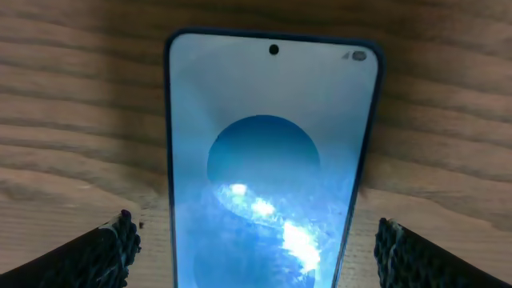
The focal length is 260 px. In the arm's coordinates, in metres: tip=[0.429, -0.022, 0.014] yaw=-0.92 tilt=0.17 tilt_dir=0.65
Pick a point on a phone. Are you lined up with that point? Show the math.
Phone: pixel (270, 93)
Where the gripper would land: (255, 218)
Offset right in the picture ≈ 0.005 m
Offset up in the picture ≈ 0.051 m
Picture right, in the arm's axes = (cos(yaw), sin(yaw)) = (cos(-0.92), sin(-0.92)) = (0.606, -0.796)
Picture up, in the arm's axes = (-sin(yaw), cos(yaw)) = (0.796, 0.606)
Move = offset right · picture right + offset up · picture up = 0.005 · (0.606, -0.796) + 0.051 · (0.796, 0.606) = (0.044, 0.027) m
Goal = tip + move = (0.429, -0.022) + (0.044, 0.027) = (0.473, 0.005) m
Distance to move = √(0.044² + 0.027²) = 0.052 m
Lined up (within 0.02 m)? 0.052 ≥ 0.02, so no
